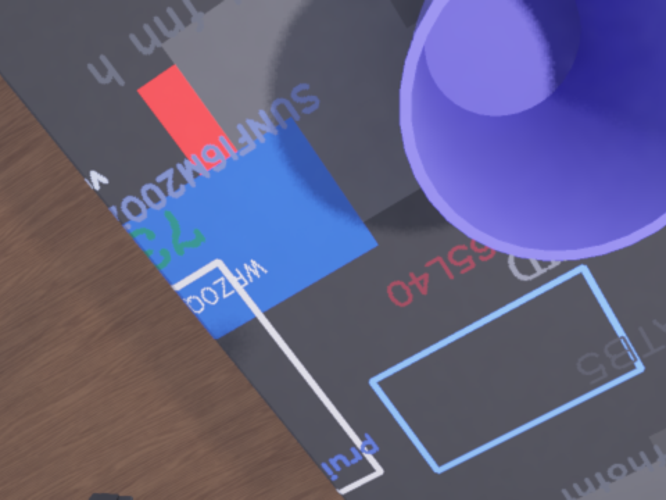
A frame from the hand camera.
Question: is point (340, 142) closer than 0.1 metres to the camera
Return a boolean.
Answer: false

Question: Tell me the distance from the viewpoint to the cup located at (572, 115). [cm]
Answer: 28.4 centimetres

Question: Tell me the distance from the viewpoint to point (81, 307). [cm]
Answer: 119.3 centimetres

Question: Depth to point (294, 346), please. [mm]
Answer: 354 millimetres

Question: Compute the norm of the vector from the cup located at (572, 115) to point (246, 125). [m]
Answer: 0.123 metres

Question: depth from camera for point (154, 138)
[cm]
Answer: 31.6 centimetres

